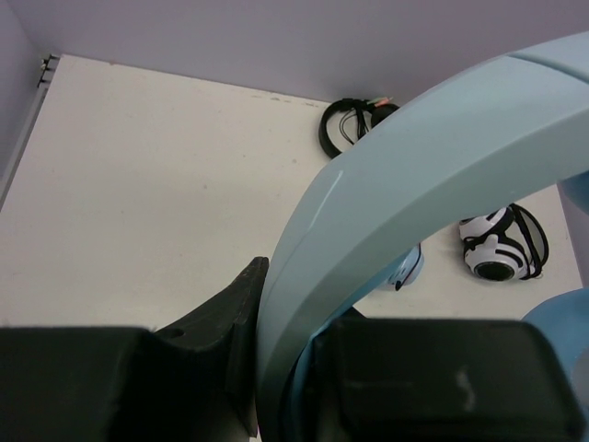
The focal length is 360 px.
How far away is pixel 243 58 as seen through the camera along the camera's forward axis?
67.8cm

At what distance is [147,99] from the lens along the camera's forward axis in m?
0.68

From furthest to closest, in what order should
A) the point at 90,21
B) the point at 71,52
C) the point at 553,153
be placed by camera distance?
the point at 71,52 > the point at 90,21 > the point at 553,153

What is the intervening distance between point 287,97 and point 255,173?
7.90 inches

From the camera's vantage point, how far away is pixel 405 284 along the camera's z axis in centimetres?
60.9

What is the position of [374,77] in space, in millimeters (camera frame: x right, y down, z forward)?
(152, -292, 707)

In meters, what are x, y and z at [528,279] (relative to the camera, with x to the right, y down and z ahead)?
(0.470, 0.109, 0.723)

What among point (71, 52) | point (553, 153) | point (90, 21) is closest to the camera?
point (553, 153)

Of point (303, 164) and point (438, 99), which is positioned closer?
point (438, 99)

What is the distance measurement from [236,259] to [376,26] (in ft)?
1.51

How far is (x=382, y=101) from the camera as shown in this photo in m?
0.75

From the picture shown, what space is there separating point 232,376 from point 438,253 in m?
0.70

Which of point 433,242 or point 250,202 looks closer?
point 250,202

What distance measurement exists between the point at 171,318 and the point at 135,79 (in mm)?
465

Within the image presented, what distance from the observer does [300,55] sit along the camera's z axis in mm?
665

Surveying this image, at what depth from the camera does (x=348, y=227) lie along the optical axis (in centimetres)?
6.7

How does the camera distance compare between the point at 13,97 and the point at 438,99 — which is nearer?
the point at 438,99

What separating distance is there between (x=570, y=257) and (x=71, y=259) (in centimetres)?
96.3

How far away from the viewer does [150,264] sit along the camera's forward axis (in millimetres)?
575

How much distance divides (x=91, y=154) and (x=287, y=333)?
66.8cm

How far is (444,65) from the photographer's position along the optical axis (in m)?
0.67

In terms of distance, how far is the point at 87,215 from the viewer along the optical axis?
582mm

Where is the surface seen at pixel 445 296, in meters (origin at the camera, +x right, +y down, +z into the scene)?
(0.278, 0.131, 0.669)
